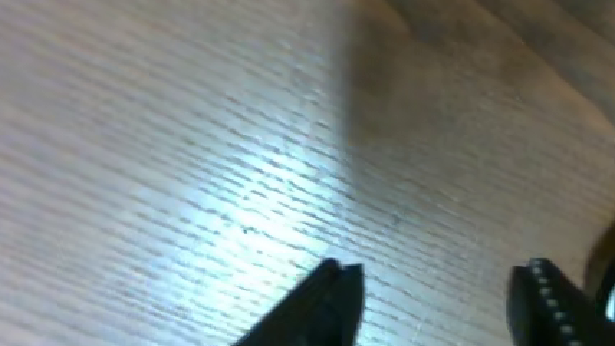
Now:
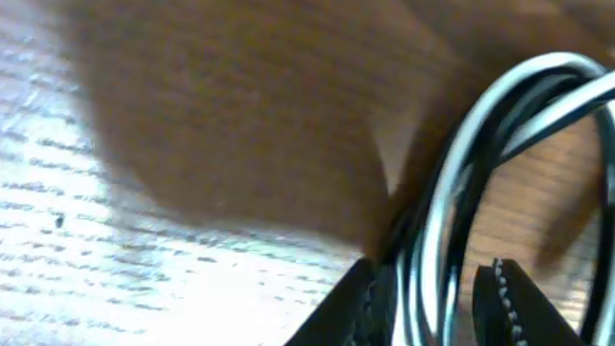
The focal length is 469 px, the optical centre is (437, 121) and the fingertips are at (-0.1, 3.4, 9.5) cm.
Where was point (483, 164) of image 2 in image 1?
out of view
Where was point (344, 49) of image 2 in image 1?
[560, 137]
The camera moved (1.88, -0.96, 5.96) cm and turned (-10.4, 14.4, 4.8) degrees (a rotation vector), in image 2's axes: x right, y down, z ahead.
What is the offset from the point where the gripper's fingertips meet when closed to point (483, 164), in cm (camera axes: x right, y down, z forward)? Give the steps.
Match in image 1: out of view, so can't triangulate
Estimated depth ≈ 10.2 cm
Right of the camera = (x − centre x) × depth ÷ focal length = (483 − 437) × 10.2 ÷ 469 = 1.0 cm
Down from the camera = (y − centre y) × depth ÷ focal length = (164 − 121) × 10.2 ÷ 469 = 0.9 cm
Offset = (right, down, depth) − fingertips = (1.0, 0.9, 10.2) − (-0.1, 3.4, 9.5) = (1.1, -2.5, 0.7) cm
Between the fingers? no
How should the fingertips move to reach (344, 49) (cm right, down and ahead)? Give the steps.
Match in image 1: (560, 137)
Lens distortion: small
With the camera's turn undone = (560, 137) rotated by (10.4, -14.4, -4.8) degrees = (437, 47)
Shift in x = 437 − 344 = 93 px
Pixels from centre = 437 − 437 = 0 px
Depth = (focal length × move right − pixels from centre × move ahead) ÷ shift = (469 × 1.88 − 0 × 5.96) ÷ 93 = (881.72 − 0) ÷ 93 = 881.72 ÷ 93 = 9.5 cm
Right of the camera = (x − centre x) × depth ÷ focal length = (344 − 437) × 9.5 ÷ 469 = -1.9 cm
Down from the camera = (y − centre y) × depth ÷ focal length = (49 − 121) × 9.5 ÷ 469 = -1.5 cm
Offset = (right, down, depth) − fingertips = (-1.9, -1.5, 9.5) − (-0.1, 3.4, 9.5) = (-1.8, -4.9, 0.0) cm
Between the fingers? no
